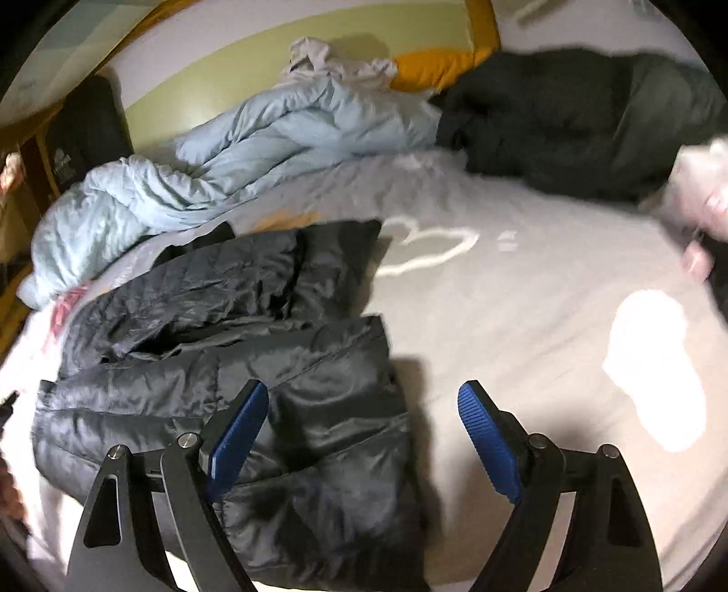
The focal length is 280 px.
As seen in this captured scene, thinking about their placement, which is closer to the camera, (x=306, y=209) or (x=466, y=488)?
(x=466, y=488)

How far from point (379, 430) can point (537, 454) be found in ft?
0.23

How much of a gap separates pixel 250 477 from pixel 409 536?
7.7 cm

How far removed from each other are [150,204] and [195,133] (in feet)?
0.76

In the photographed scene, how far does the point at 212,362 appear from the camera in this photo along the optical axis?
0.15 meters

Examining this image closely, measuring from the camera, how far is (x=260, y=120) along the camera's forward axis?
54.1cm

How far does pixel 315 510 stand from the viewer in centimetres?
9.6

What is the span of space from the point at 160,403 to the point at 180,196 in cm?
60.6

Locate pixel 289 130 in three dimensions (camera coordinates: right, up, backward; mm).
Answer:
(-180, 434, -569)

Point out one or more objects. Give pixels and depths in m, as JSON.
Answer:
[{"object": "bed sheet", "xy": [500, 318], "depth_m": 0.187}, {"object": "black quilted puffer jacket", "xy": [237, 345], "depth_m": 0.155}, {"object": "crumpled pale-blue duvet", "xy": [255, 150], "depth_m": 0.578}]

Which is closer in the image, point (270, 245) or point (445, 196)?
point (270, 245)

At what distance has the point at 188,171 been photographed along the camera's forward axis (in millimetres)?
583

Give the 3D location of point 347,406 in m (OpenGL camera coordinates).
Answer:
(-0.007, -0.045, -0.123)

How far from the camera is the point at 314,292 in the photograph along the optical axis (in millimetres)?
206

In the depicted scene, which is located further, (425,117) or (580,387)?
(425,117)

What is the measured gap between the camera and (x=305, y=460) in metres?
0.11

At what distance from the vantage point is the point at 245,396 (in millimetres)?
91

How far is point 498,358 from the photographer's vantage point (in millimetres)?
164
